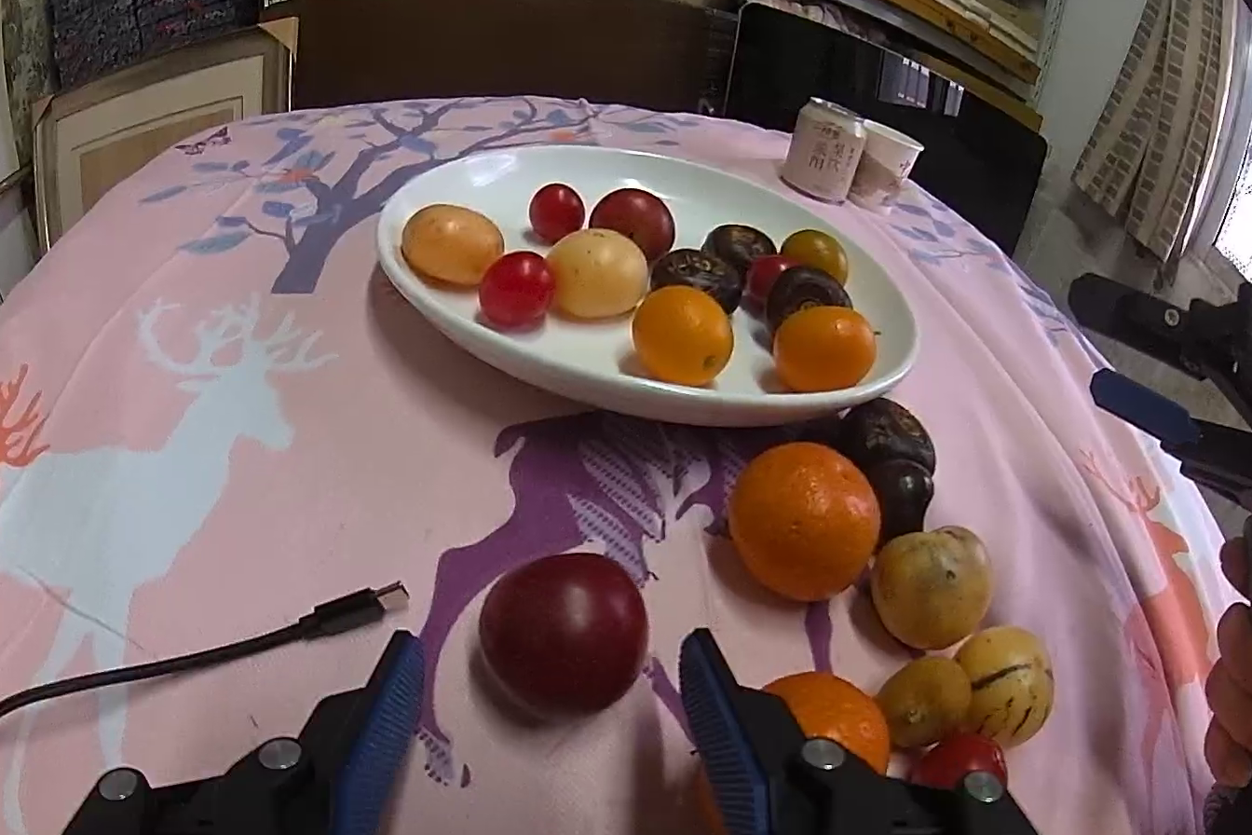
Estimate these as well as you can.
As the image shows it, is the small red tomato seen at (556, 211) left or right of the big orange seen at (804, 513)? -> left
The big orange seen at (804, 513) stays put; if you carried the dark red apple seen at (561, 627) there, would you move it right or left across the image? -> right
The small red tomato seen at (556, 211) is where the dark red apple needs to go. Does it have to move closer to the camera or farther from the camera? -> farther
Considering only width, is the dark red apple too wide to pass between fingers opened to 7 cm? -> No
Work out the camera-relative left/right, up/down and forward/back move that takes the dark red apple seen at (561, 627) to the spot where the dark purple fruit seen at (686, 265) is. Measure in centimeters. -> right: 5.5, then up: 12.6, then forward: 11.4
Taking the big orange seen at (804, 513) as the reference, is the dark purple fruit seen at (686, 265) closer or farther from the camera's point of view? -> farther
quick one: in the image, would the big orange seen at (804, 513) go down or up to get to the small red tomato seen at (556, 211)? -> up
